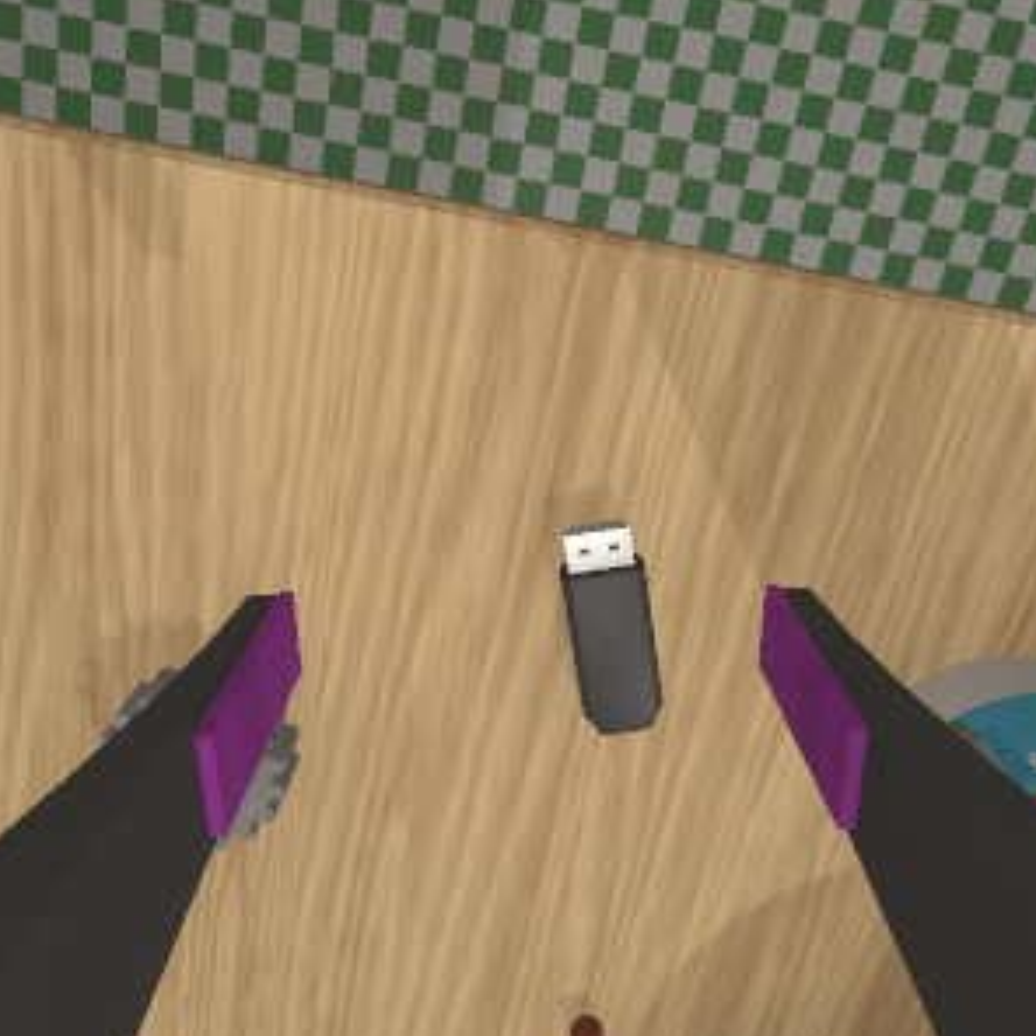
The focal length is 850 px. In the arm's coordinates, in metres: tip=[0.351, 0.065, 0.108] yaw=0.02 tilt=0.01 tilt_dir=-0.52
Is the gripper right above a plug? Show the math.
Plug: pixel (610, 628)
Spot straight below the gripper: (526, 499)
Gap right in the picture ≈ 0.017 m
Gap up in the picture ≈ -0.026 m
Picture right, in the arm's axes = (cos(yaw), sin(yaw)) = (cos(0.02), sin(0.02)) = (1.000, 0.020)
Picture up, in the arm's axes = (-sin(yaw), cos(yaw)) = (-0.020, 1.000)
Move = gap right × picture right + gap up × picture up = 0.017 × (1.000, 0.020) + (-0.026) × (-0.020, 1.000) = (0.018, -0.026) m
New position = tip + move = (0.351, 0.065) + (0.018, -0.026) = (0.369, 0.039) m
Length of the move = √(0.018² + (-0.026)²) = 0.032 m
Lined up (within 0.02 m)? 0.032 ≥ 0.02, so no
